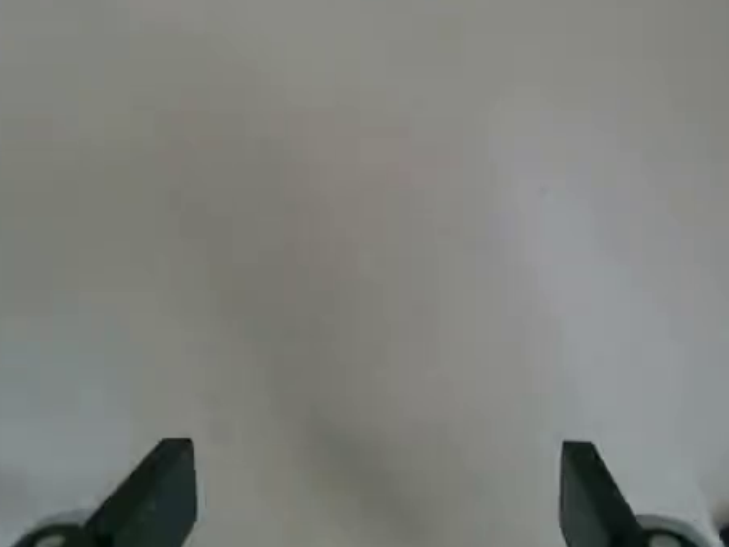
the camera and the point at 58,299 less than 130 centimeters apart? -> yes
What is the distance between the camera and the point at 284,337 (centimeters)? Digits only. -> 60.0
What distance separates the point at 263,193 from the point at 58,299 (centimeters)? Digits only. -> 22.1
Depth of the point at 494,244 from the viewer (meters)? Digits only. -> 0.548
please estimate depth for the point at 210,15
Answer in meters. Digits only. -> 0.477
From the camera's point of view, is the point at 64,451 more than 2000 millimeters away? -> no
